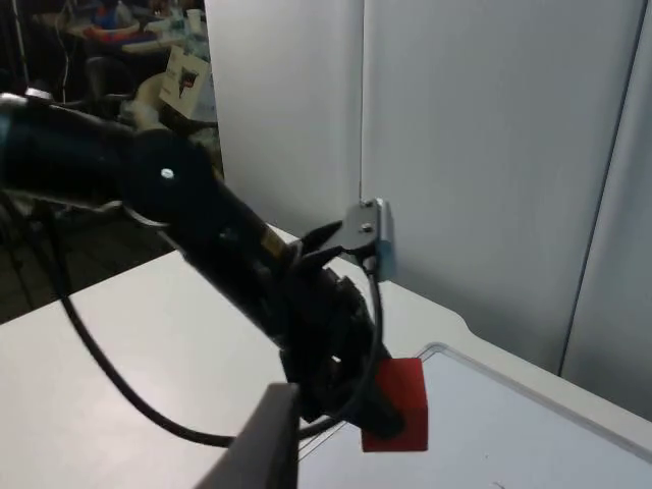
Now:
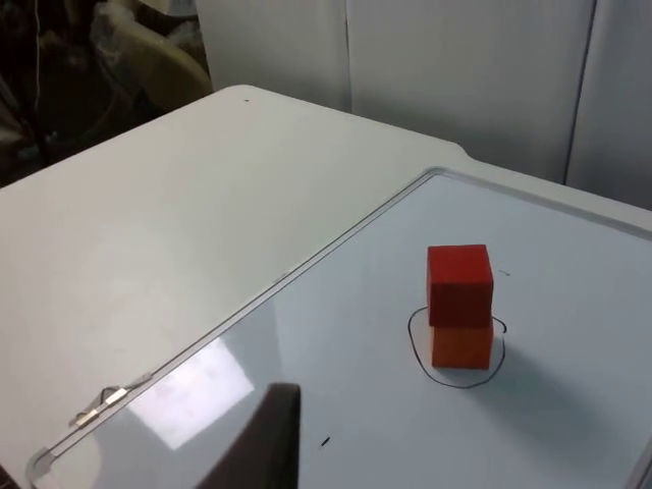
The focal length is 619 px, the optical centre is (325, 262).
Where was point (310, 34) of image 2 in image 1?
[324, 184]
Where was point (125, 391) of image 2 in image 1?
out of view
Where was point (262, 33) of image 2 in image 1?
[279, 174]
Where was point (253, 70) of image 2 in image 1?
[267, 204]
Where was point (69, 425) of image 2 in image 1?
out of view
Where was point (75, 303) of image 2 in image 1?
[69, 474]
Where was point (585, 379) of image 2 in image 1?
out of view
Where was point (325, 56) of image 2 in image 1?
[337, 206]
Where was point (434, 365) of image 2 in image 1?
out of view
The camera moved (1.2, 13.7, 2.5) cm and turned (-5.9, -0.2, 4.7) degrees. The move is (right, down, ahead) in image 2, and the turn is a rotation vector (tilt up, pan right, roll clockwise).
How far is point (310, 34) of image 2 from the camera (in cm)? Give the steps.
In image 1: (324, 184)
Lens distortion: small
Corrected for the turn = (324, 184) rotated by (5.9, 0.2, -4.7) degrees = (317, 118)
Parallax in y = 118 - 34 = 84 px
Pixels from centre = 118 - 262 = -144 px
Depth = (focal length * move down - pixels from centre * move ahead) / parallax = (619 * 13.7 - (-144) * 2.5) / 84 = (8480.3 - (-360)) / 84 = 8840.3 / 84 = 105.2 cm
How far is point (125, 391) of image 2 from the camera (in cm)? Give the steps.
In image 1: out of view, so can't triangulate
Depth by eye ~ 56.6 cm
